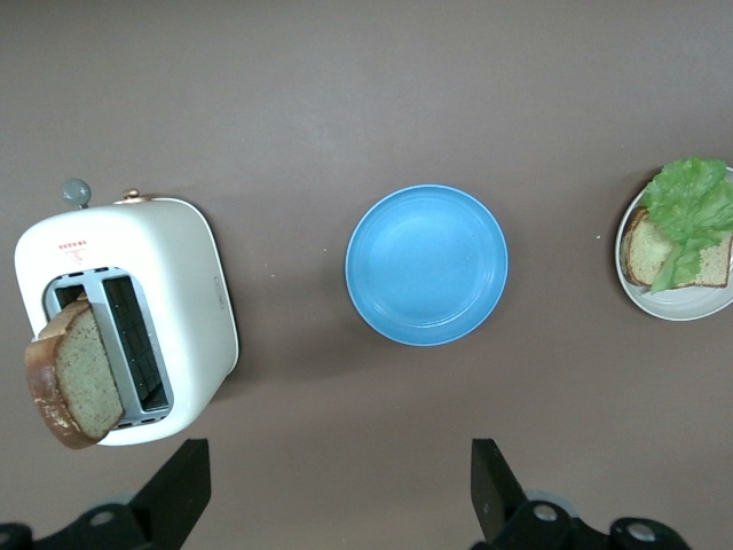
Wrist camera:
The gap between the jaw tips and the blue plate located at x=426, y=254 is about 41 cm.
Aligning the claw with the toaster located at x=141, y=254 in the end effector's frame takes 19 cm to the left and 6 cm up.
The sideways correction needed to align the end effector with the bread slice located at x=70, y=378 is 22 cm to the left.
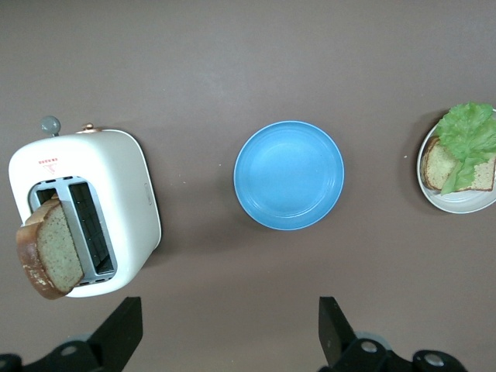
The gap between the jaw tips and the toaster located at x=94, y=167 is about 30 cm.
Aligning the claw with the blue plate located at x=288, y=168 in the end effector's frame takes 8 cm to the right and 7 cm up.
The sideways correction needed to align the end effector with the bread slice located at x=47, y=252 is 22 cm to the left.
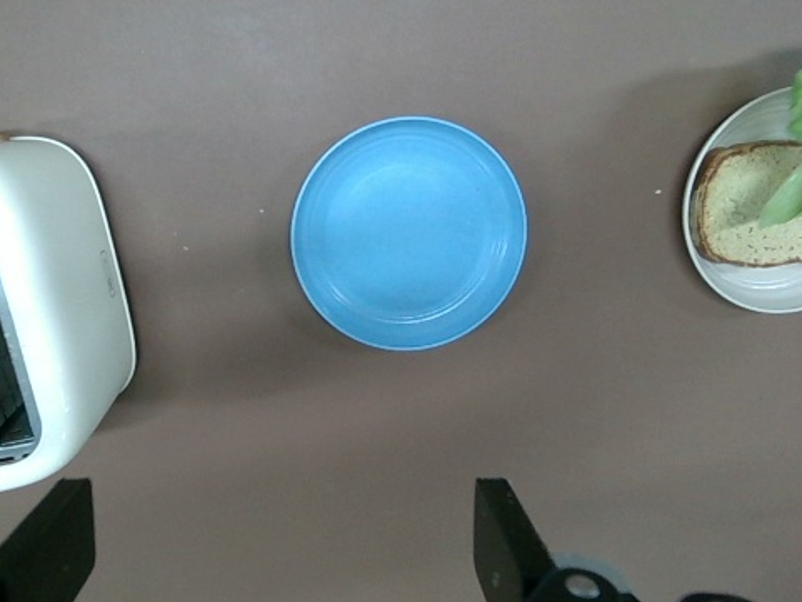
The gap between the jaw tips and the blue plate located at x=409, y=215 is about 41 cm.
